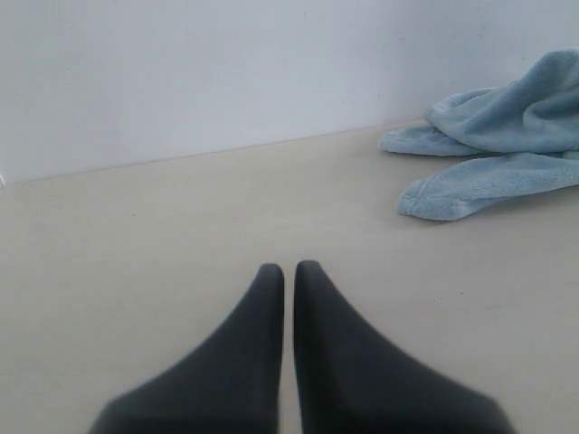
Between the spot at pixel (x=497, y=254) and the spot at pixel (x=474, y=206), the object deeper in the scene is the spot at pixel (x=474, y=206).
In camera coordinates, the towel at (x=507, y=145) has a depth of 50 cm.
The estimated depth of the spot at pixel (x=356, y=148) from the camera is 63 cm.
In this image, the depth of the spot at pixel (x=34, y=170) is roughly 69 cm.
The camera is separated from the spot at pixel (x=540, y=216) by 43 cm.
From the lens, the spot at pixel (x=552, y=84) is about 45 cm away.
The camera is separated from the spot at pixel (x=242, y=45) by 61 cm.
